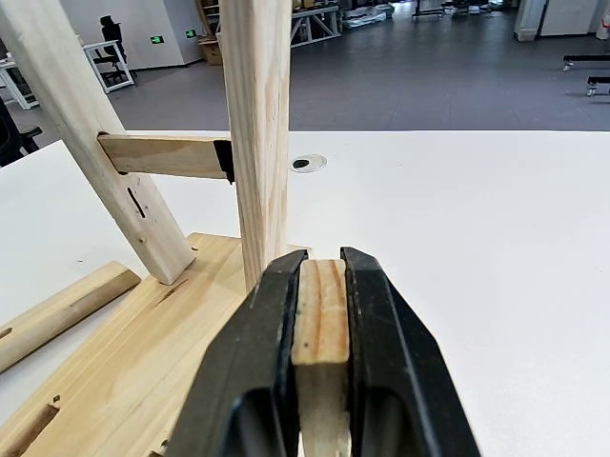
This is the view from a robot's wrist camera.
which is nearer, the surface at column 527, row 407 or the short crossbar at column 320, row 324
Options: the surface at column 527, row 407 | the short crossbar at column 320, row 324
the short crossbar at column 320, row 324
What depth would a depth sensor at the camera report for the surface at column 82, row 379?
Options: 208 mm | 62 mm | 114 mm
208 mm
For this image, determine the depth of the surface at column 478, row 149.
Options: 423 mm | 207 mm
423 mm
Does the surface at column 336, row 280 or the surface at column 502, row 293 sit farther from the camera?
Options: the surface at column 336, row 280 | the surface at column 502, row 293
the surface at column 502, row 293
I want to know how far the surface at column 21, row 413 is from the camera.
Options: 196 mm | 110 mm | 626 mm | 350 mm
196 mm
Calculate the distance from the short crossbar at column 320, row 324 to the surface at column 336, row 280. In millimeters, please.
16 mm
